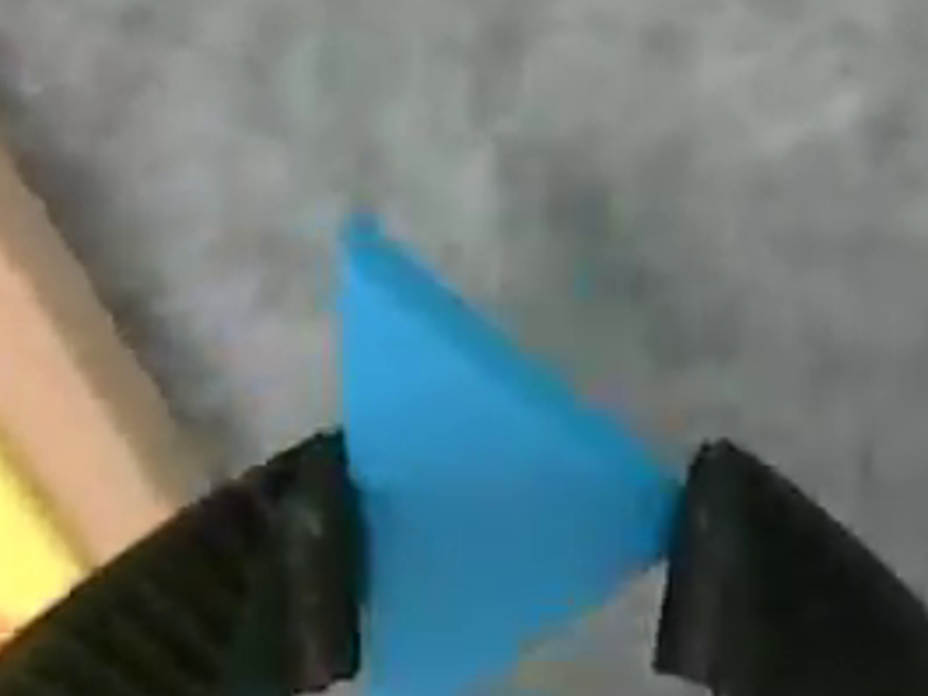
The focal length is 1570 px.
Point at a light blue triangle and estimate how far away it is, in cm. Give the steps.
Pixel: (456, 456)
Opposite edges: (359, 489), (677, 465)
Span in the image = √((677 - 359)² + (489 - 465)²) = 319 px
Actual span ≈ 2.6 cm
Distance = focal length · actual span / span in the image = 1570 · 2.6 / 319 = 12.8 cm
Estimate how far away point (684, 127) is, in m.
0.124
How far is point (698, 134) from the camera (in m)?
0.124
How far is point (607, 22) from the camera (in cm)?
12.0
